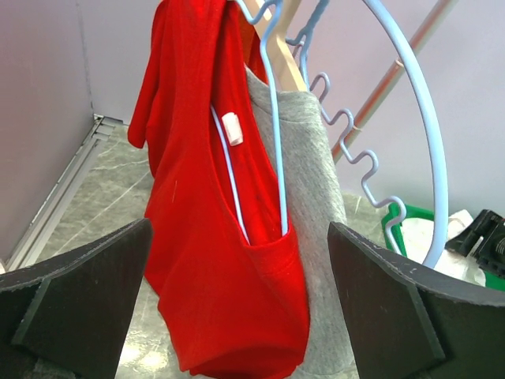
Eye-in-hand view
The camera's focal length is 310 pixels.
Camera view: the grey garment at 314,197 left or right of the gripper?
right
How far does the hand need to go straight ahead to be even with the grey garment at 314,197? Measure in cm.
3.8 centimetres
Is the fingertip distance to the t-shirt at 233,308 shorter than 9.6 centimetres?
no
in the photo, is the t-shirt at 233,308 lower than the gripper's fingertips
yes
